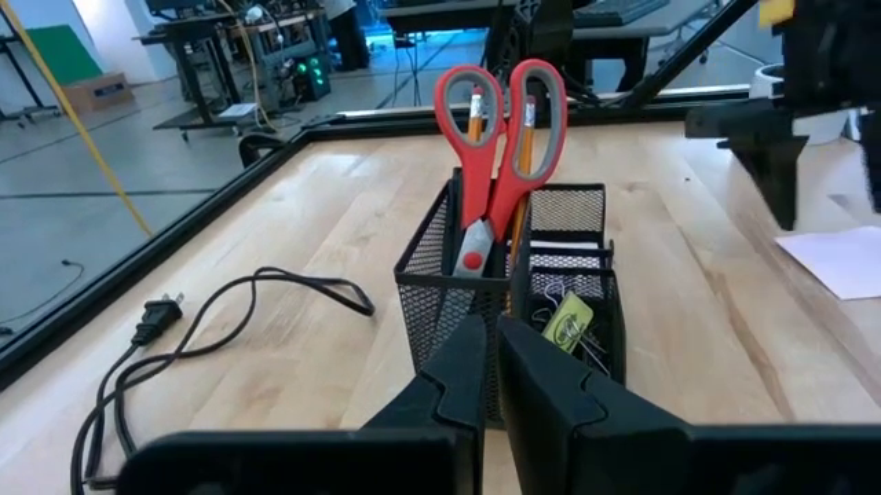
gripper to the plug @ (158, 316): go left or go right?
Answer:
Left.
How far forward until the jaws are level with the plug @ (158, 316)? Give it in m. Round it.
Answer:
Roughly 0.21 metres.
